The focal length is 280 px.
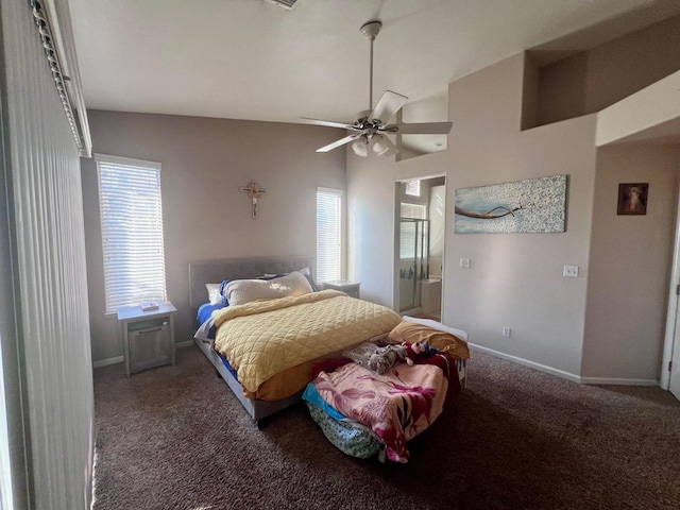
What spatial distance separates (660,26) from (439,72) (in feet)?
6.13

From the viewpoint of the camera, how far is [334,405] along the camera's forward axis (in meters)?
1.90

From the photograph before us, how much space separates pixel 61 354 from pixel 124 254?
2.61 m

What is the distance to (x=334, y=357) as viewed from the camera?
2412mm

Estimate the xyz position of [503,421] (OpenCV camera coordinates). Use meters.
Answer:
(1.29, 1.31, 2.22)

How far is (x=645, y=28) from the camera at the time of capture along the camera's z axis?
257cm

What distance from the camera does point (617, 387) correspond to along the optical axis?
8.90 ft

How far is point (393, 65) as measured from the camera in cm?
282

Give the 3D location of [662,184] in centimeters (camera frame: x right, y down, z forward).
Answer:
(291, -64, 254)

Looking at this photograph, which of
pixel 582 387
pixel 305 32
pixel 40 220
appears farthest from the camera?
pixel 582 387

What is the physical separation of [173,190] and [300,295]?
201 centimetres

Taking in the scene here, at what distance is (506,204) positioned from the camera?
10.3 ft

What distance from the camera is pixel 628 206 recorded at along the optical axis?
262 cm

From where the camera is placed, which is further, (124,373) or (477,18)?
(124,373)

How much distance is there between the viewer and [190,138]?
3.51 metres

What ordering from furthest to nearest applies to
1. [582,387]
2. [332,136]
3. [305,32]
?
1. [332,136]
2. [582,387]
3. [305,32]

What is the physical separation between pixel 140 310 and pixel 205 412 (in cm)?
143

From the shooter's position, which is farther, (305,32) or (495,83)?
(495,83)

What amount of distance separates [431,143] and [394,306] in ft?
10.2

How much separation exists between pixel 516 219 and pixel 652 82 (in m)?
1.60

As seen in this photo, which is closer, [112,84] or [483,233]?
[112,84]

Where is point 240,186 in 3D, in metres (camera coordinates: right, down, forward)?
(-1.38, -0.95, 3.92)

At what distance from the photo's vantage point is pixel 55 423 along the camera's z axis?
83cm
